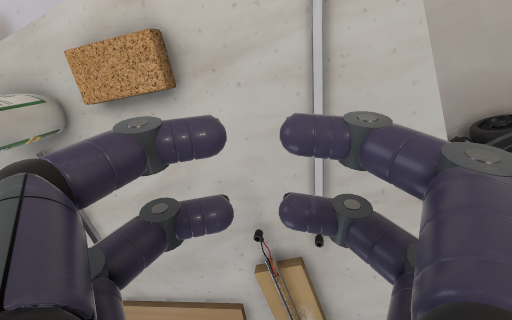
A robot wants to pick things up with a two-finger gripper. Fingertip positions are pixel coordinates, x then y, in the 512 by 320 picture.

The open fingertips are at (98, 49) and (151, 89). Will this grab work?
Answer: No

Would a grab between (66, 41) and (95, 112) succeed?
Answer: No

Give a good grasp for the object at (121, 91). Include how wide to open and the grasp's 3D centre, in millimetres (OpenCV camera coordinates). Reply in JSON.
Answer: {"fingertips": [[113, 30], [138, 104]], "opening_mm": 84, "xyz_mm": [-153, -107, 323]}

